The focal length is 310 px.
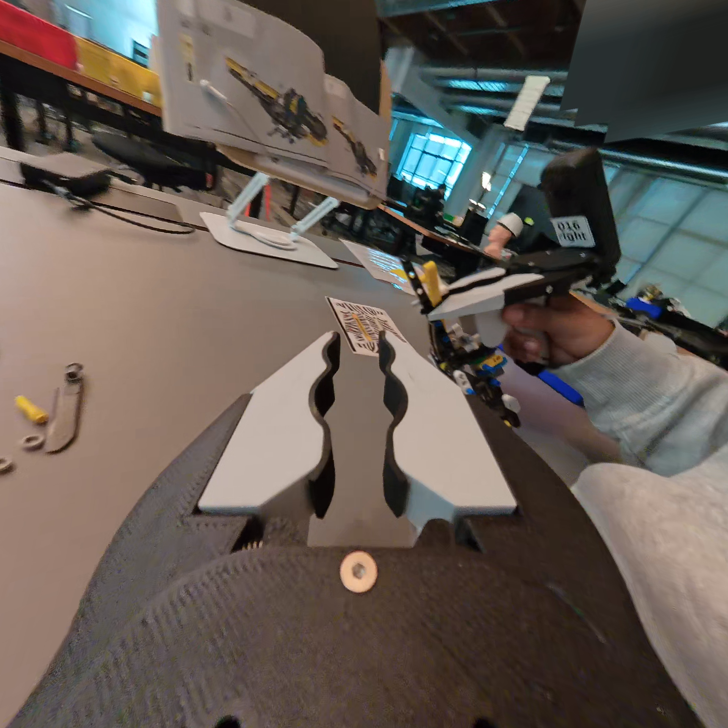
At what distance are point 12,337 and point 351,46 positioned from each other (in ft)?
1.883

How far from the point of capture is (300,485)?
0.068m

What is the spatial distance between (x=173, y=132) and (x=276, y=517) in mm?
446

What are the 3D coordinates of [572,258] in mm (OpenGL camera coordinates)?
(188, 96, -275)

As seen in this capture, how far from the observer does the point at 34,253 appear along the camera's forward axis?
27.6cm

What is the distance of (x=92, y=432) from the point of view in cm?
16.8

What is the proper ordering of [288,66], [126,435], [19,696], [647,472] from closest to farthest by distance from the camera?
1. [19,696]
2. [126,435]
3. [647,472]
4. [288,66]

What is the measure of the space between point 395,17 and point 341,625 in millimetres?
7518

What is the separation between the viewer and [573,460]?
0.342 m

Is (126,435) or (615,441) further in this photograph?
(615,441)

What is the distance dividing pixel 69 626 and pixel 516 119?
340.6 cm

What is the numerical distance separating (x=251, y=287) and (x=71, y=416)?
256 mm

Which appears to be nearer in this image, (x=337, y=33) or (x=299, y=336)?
(x=299, y=336)

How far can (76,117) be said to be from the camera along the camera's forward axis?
3604mm

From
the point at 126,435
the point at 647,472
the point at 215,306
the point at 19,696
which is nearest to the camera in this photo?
the point at 19,696

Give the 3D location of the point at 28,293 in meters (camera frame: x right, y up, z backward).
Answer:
(-0.257, 0.054, -0.234)

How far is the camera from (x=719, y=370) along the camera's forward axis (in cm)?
24.3

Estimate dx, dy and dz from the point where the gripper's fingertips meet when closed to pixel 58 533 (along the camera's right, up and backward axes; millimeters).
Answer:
(-129, -86, 24)

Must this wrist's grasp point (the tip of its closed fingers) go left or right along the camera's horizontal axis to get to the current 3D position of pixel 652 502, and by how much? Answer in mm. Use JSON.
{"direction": "right", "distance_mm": 172}

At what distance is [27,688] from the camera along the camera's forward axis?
0.315 feet

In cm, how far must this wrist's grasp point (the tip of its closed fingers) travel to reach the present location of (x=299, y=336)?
19.6

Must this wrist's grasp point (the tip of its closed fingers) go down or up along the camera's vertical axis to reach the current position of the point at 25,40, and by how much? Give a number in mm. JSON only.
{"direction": "up", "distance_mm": 1087}

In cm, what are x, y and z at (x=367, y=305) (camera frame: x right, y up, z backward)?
(0.6, 9.6, -50.2)

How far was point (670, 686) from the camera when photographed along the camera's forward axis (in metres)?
0.043

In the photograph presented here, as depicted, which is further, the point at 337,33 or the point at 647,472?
the point at 337,33

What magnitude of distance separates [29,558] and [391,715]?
161mm

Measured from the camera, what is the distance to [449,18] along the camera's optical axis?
4.393 metres
